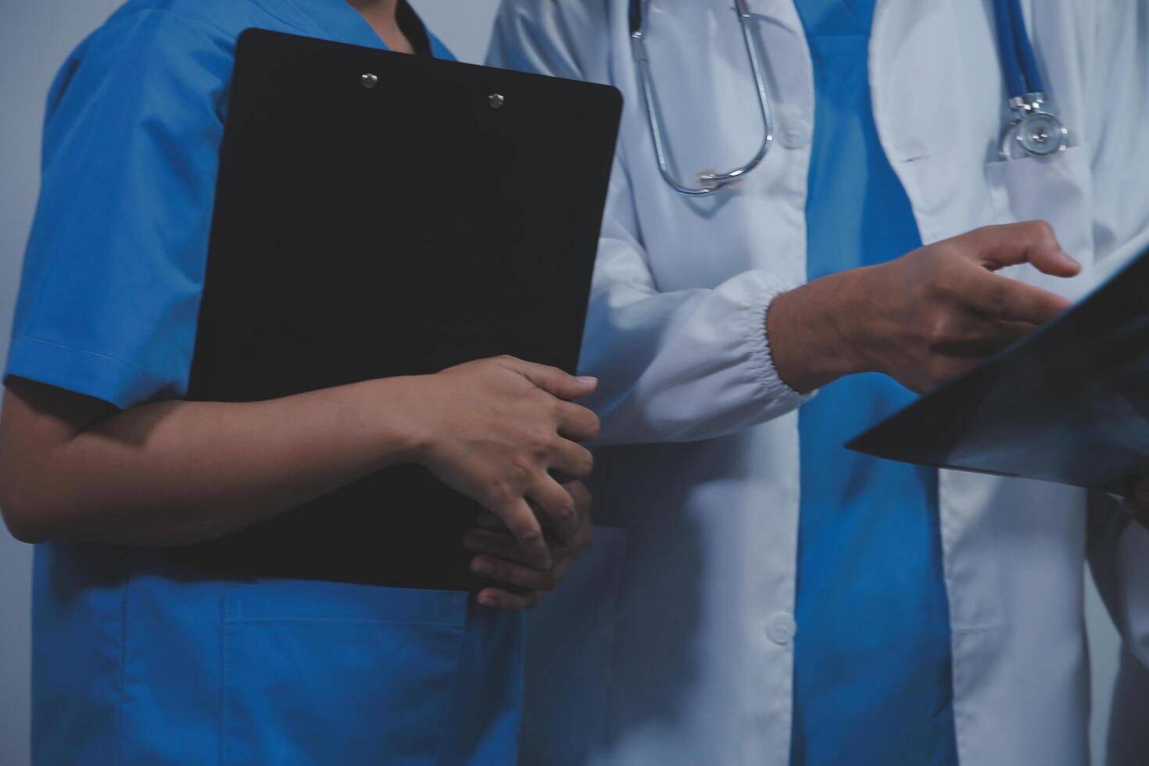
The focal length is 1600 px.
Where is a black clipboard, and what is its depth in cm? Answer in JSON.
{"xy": [388, 264], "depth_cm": 88.7}
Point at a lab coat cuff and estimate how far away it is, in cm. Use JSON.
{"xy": [763, 349], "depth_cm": 98.8}
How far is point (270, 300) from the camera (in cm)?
86.6
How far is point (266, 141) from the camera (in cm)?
85.7
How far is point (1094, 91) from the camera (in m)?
1.111
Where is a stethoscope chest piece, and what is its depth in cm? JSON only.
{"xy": [1033, 131], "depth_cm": 107.2}
